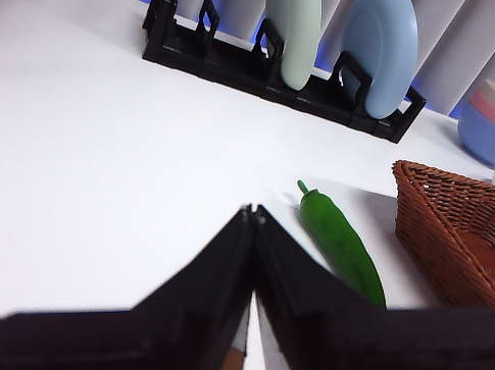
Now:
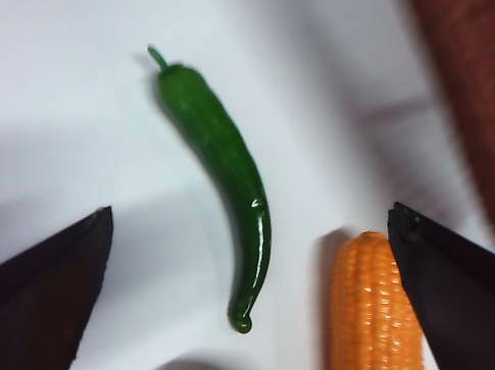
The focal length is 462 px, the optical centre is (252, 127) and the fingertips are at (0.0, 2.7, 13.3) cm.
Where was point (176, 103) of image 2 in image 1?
[313, 212]
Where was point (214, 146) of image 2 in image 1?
[340, 241]
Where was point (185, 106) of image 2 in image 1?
[319, 215]
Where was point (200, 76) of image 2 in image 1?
[330, 200]
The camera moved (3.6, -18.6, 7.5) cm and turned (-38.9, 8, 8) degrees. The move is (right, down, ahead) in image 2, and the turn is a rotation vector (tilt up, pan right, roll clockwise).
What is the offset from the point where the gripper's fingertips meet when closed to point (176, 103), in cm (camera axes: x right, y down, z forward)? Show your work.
In image 1: (313, 212)
Lens distortion: small
Corrected for the turn = (313, 212) rotated by (38.9, -8, -8) degrees = (237, -128)
Disparity in y = -128 − 103 = -231 px
Pixels from centre = -128 − 127 = -255 px
Depth = (focal length × move down − pixels from centre × move ahead) ÷ disparity = (462 × (-18.6) − (-255) × 7.5) ÷ (-231) = (-8593.2 − (-1912.5)) ÷ (-231) = -6680.7 ÷ (-231) = 28.9 cm
Right of the camera = (x − centre x) × depth ÷ focal length = (176 − 252) × 28.9 ÷ 462 = -4.8 cm
Down from the camera = (y − centre y) × depth ÷ focal length = (103 − 127) × 28.9 ÷ 462 = -1.5 cm
Offset = (right, down, depth) − fingertips = (-4.8, -1.5, 28.9) − (0.0, 2.7, 13.3) = (-4.8, -4.2, 15.6) cm
Between the fingers? no
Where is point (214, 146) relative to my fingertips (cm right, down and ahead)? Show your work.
In image 1: (340, 241)
Lens distortion: small
Corrected for the turn = (340, 241) rotated by (38.9, -8, -8) degrees = (268, -98)
Disparity in y = -98 − 146 = -244 px
Pixels from centre = -98 − 127 = -225 px
Depth = (focal length × move down − pixels from centre × move ahead) ÷ disparity = (462 × (-18.6) − (-225) × 7.5) ÷ (-244) = (-8593.2 − (-1687.5)) ÷ (-244) = -6905.7 ÷ (-244) = 28.3 cm
Right of the camera = (x − centre x) × depth ÷ focal length = (214 − 252) × 28.3 ÷ 462 = -2.3 cm
Down from the camera = (y − centre y) × depth ÷ focal length = (146 − 127) × 28.3 ÷ 462 = 1.2 cm
Offset = (right, down, depth) − fingertips = (-2.3, 1.2, 28.3) − (0.0, 2.7, 13.3) = (-2.3, -1.5, 15.0) cm
Between the fingers? no
